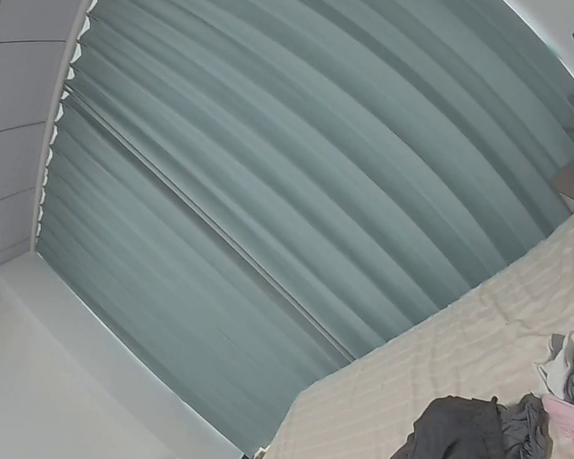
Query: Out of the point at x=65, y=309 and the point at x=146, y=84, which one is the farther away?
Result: Between the point at x=65, y=309 and the point at x=146, y=84, the more distant from the lens is the point at x=65, y=309.
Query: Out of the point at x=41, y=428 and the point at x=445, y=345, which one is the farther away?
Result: Between the point at x=41, y=428 and the point at x=445, y=345, the more distant from the lens is the point at x=41, y=428.
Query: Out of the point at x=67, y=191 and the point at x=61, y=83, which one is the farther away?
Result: Between the point at x=67, y=191 and the point at x=61, y=83, the more distant from the lens is the point at x=67, y=191.
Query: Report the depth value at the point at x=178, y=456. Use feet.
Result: The point at x=178, y=456 appears at a camera distance of 7 feet.
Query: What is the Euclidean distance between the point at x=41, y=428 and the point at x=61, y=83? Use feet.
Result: The distance separating the point at x=41, y=428 and the point at x=61, y=83 is roughly 9 feet.
